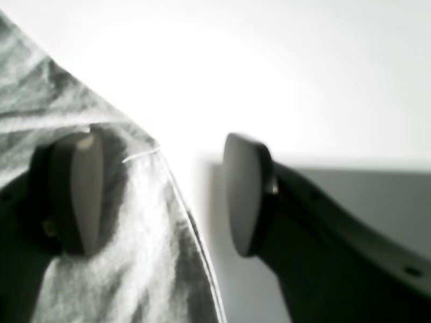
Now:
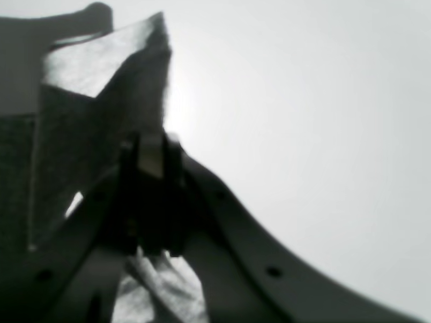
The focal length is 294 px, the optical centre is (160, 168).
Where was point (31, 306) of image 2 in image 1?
on the gripper
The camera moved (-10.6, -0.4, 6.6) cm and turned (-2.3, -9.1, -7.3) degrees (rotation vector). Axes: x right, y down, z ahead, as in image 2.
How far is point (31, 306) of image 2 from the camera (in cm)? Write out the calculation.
Match in image 1: it moves with the camera, so can't triangulate
Depth by eye ≈ 5.0 cm
